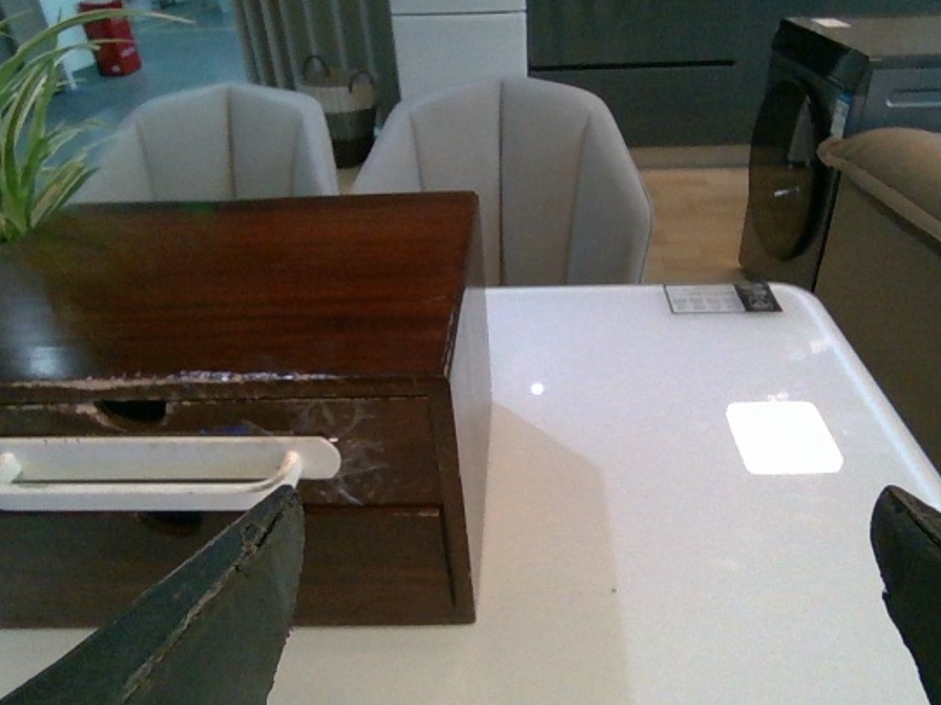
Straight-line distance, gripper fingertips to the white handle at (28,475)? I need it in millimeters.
394 mm
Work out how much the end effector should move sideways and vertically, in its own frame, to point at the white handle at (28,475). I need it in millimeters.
left 281 mm, then down 175 mm
